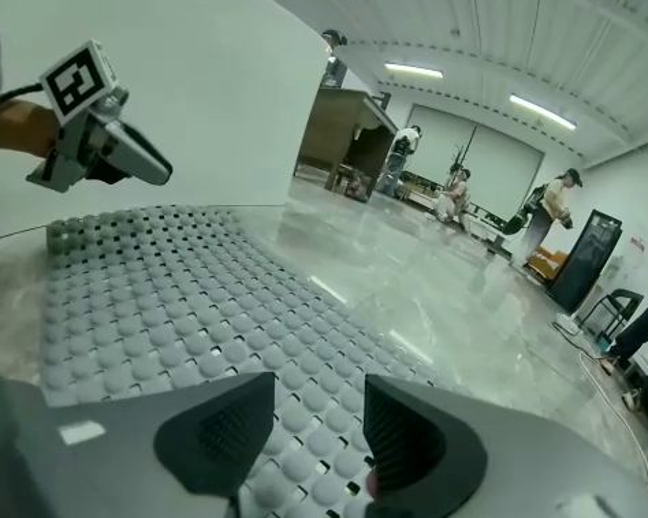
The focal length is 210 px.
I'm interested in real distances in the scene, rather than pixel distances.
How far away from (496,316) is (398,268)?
0.34 m

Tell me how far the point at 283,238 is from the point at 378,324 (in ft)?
0.93

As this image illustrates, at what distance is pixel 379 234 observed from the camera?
0.80 m

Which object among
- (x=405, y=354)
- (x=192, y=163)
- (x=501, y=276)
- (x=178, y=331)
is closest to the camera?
(x=178, y=331)

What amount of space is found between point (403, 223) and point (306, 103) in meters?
0.95

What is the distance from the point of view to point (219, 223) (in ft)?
1.25

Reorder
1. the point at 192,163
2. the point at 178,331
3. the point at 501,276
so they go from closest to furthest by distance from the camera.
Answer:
1. the point at 178,331
2. the point at 192,163
3. the point at 501,276

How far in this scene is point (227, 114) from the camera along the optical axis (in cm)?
41.2

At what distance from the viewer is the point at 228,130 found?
0.44m

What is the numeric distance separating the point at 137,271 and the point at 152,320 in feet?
0.30

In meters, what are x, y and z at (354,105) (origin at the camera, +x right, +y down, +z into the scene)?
(0.208, -1.034, 1.229)

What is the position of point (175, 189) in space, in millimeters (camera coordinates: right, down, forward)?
(-342, -168, 410)

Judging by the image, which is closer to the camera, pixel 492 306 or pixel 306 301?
pixel 306 301

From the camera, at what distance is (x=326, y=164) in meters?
1.49

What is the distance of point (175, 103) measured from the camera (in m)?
0.31

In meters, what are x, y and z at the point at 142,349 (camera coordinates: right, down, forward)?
(-0.169, 0.081, 0.144)

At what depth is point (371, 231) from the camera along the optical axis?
2.606 ft

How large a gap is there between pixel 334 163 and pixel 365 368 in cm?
146.7

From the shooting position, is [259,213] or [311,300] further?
[259,213]

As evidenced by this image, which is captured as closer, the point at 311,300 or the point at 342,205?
the point at 311,300

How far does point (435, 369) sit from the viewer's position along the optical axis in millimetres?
247

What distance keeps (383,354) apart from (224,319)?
19.9 centimetres

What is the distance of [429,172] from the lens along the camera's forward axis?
4530mm
